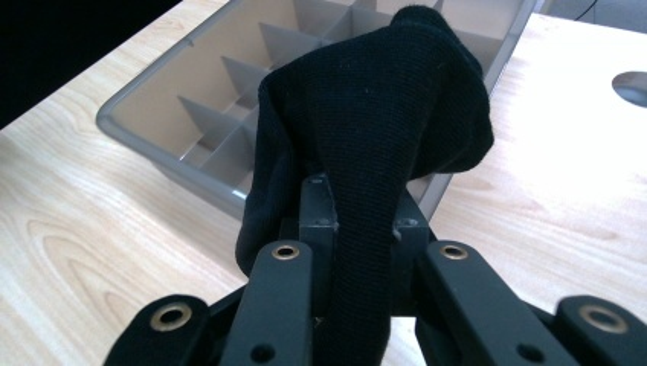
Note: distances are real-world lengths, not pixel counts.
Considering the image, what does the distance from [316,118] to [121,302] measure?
0.778 ft

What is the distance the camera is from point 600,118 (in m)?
0.276

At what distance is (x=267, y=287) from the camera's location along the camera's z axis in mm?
62

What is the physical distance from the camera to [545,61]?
1.046 feet

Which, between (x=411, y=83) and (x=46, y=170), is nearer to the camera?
(x=411, y=83)

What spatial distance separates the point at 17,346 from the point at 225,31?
0.289 metres

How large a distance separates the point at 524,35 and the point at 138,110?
1.236 feet

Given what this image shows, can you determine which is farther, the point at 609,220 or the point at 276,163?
the point at 609,220

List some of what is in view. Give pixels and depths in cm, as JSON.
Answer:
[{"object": "black sock", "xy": [374, 130], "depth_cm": 7.5}, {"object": "grey divided bin", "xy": [144, 98], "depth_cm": 25.5}]

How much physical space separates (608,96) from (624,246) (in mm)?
145

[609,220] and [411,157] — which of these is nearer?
[411,157]

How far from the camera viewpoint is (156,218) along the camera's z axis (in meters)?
0.276

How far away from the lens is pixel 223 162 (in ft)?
0.842

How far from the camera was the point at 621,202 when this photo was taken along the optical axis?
0.236 m

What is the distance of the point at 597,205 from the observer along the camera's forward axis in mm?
236

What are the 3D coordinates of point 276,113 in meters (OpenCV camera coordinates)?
(-0.014, -0.021, 0.100)

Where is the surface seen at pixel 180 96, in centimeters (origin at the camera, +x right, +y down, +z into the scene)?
(-11.9, -7.4, 27.9)

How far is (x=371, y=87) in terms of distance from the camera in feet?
0.249
